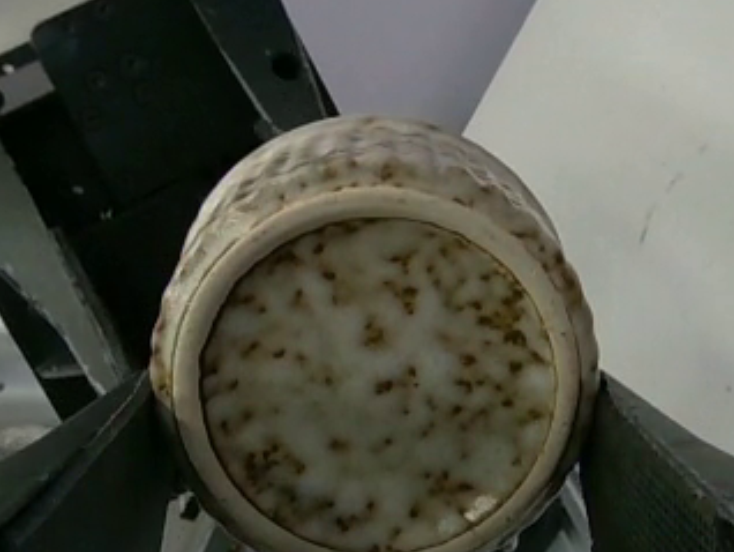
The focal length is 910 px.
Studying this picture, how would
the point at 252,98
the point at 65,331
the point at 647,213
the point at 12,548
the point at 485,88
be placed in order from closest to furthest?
the point at 12,548 → the point at 65,331 → the point at 252,98 → the point at 647,213 → the point at 485,88

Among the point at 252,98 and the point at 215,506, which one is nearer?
the point at 215,506

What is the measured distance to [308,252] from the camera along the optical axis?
0.12 meters

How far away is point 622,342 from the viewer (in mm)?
480

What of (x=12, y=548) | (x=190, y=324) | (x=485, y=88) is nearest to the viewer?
(x=12, y=548)

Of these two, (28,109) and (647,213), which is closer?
(28,109)

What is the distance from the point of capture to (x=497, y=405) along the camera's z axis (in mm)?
130

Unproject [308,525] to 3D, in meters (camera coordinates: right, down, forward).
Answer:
(-0.009, 0.037, 0.134)

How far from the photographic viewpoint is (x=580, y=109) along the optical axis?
586 mm

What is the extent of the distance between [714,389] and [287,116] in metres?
0.28

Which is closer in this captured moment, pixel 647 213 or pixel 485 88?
pixel 647 213

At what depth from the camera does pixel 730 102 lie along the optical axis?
1.515 ft

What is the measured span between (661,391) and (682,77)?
18.1cm

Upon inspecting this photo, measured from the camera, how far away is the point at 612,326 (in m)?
0.49

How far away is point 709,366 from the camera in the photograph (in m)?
0.42

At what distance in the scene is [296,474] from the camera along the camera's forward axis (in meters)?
0.13

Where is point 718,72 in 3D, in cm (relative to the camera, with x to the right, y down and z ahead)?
(18.8, -10.8, 47.6)

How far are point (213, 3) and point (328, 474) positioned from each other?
0.438 ft

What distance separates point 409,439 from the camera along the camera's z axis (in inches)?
5.19

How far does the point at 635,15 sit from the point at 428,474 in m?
0.50

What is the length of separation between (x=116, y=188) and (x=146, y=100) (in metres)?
0.02

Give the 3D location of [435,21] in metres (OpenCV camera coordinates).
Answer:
(0.055, -0.204, 0.723)

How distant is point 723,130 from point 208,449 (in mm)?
403
